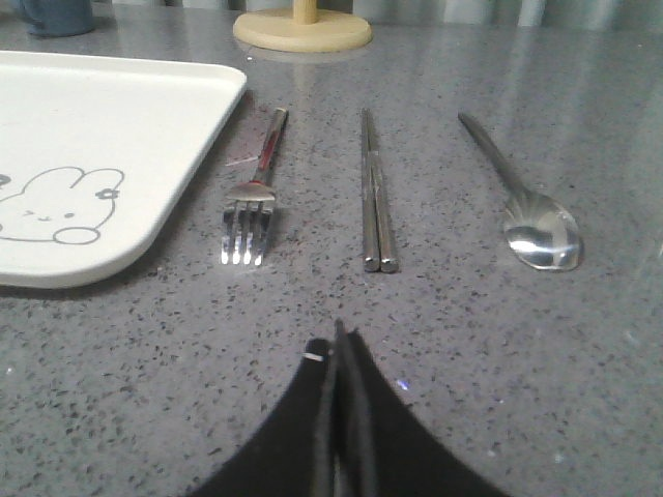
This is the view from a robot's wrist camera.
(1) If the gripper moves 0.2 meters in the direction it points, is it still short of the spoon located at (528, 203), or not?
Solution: No
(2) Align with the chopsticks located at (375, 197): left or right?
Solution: Right for the chopsticks located at (375, 197).
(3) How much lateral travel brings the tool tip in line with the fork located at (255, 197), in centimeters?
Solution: It comes to 4 centimeters left.
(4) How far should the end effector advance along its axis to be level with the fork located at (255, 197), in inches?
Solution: Approx. 5 inches.
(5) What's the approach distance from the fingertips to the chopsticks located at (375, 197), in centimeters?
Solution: 16 centimeters forward.
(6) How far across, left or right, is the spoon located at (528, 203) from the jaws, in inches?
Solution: For the spoon located at (528, 203): 4 inches right.
